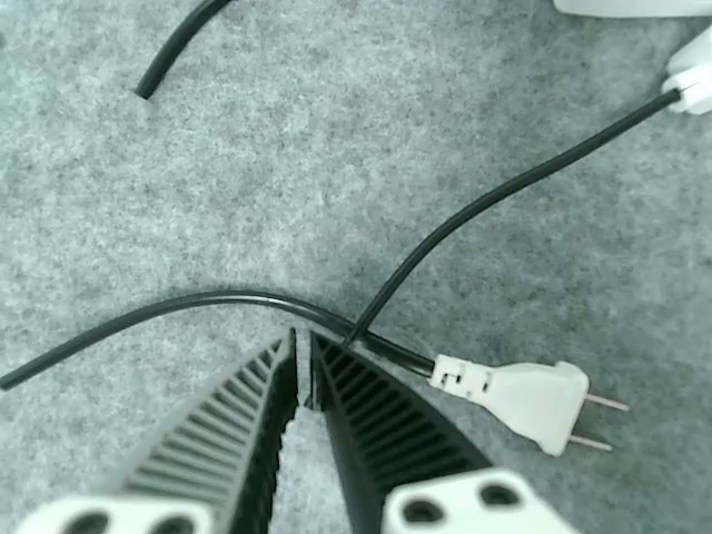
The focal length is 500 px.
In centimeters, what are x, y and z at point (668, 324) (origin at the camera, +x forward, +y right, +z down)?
(12.9, 8.2, 1.6)

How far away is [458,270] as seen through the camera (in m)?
0.129

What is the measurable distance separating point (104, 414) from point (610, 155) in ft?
0.477

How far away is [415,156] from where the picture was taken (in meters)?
0.128

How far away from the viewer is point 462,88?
0.418 ft

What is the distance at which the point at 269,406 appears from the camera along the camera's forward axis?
0.098 metres

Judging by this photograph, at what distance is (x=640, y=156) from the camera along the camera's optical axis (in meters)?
0.126

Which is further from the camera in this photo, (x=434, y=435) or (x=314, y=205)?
(x=314, y=205)

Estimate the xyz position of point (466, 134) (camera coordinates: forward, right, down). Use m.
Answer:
(0.128, 0.031, -0.032)

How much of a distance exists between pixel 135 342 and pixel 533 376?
99mm

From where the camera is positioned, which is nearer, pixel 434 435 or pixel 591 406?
pixel 434 435

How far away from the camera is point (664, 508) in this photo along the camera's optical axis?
0.130 meters

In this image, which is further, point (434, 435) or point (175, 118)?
point (175, 118)

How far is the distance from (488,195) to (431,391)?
52 millimetres

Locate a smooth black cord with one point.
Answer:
[166,307]

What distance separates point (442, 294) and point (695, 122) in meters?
0.075

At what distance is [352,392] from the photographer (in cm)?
10.1

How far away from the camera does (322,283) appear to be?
0.130 m
